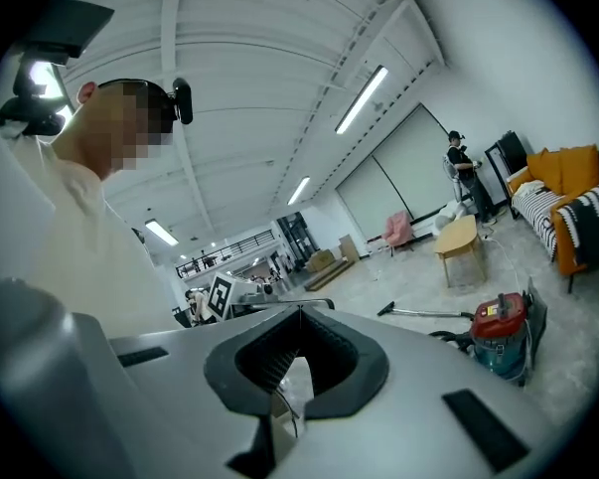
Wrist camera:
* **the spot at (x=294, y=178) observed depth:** 3.45 m
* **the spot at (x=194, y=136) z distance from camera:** 1.33 m
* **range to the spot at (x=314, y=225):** 6.51 m
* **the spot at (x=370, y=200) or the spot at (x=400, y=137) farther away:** The spot at (x=370, y=200)
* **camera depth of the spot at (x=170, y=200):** 1.97 m
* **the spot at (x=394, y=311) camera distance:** 1.49 m
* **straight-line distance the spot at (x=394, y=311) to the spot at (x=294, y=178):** 3.28 m
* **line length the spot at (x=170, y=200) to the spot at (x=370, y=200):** 4.79 m
